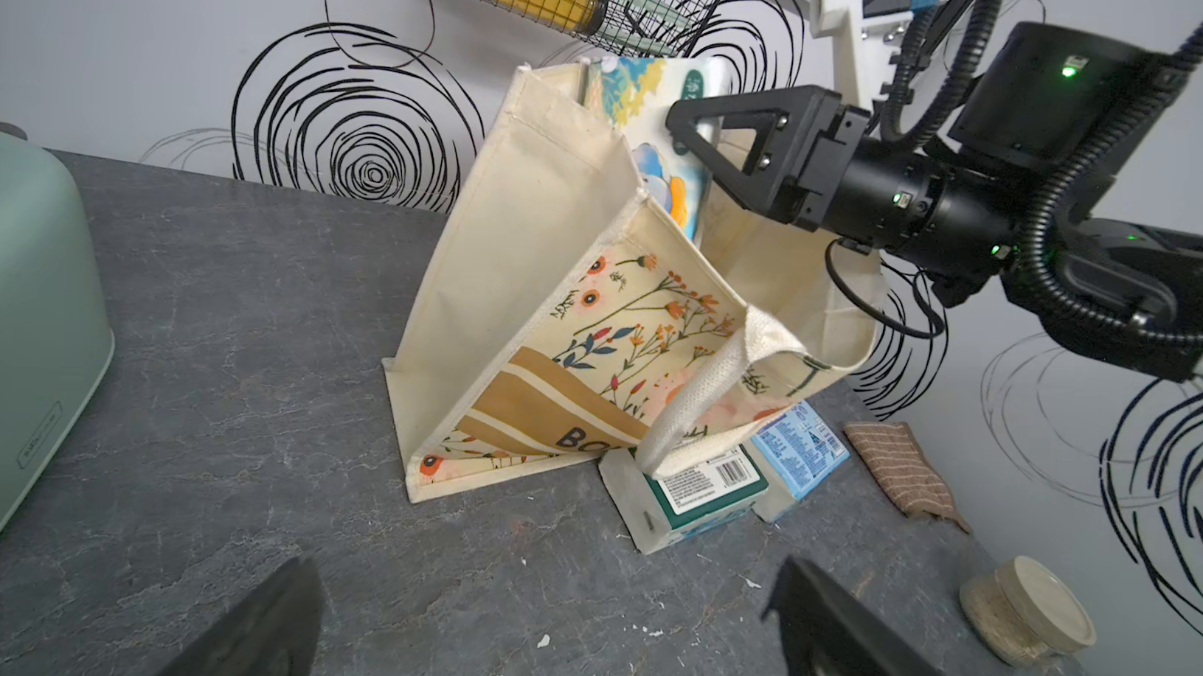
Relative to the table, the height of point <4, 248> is sixteen centimetres.
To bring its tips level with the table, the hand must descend thirty centimetres.
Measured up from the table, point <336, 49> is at sixteen centimetres.
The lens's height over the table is thirty-nine centimetres.
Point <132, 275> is zero centimetres above the table.
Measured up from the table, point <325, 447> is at zero centimetres.
